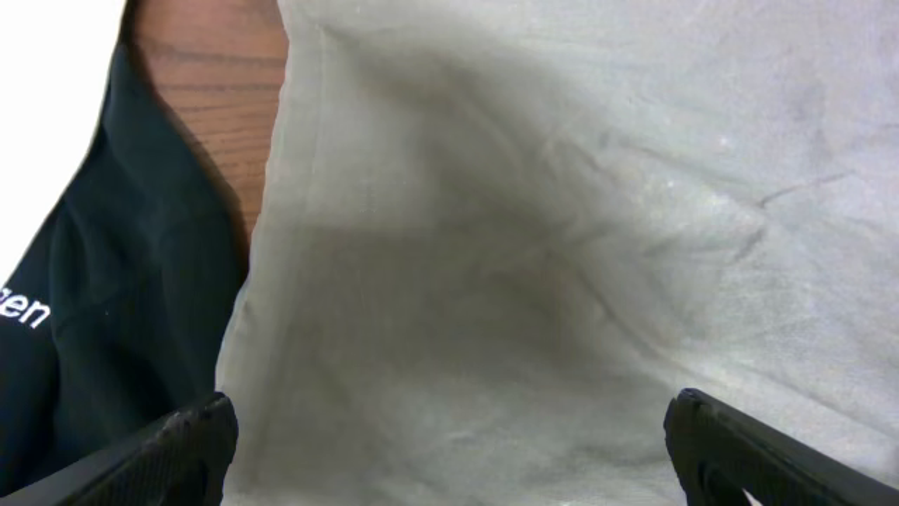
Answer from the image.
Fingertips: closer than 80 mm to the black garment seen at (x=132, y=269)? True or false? False.
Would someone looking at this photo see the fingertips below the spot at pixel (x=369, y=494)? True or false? False.
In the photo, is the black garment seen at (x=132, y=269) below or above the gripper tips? Above.
